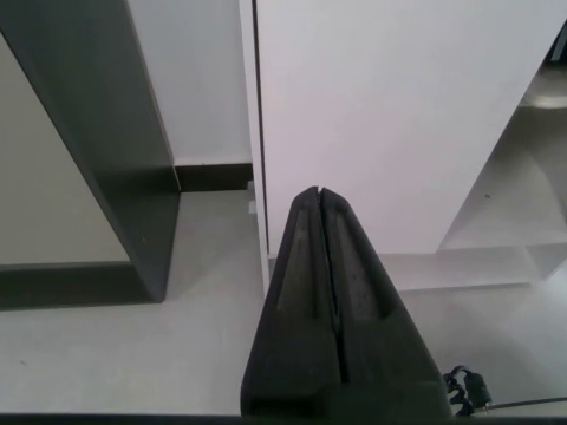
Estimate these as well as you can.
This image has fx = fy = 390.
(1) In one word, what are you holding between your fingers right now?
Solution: Nothing
(2) 300 millimetres: is the floor seen at <148, 342> farther than that from the camera? Reply YES or NO.
Solution: YES
(3) How far from the camera would you say the spot seen at <408, 106> is?
Solution: 411 millimetres
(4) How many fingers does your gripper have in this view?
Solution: Two gripper fingers are visible.
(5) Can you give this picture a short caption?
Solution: Black gripper before a white panel
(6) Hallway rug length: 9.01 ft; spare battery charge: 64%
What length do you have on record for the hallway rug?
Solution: The hallway rug is recorded as 9.01 ft long.
(7) Where along the depth axis is pixel <473, 66>, counting from the camera?
Solution: 376 millimetres
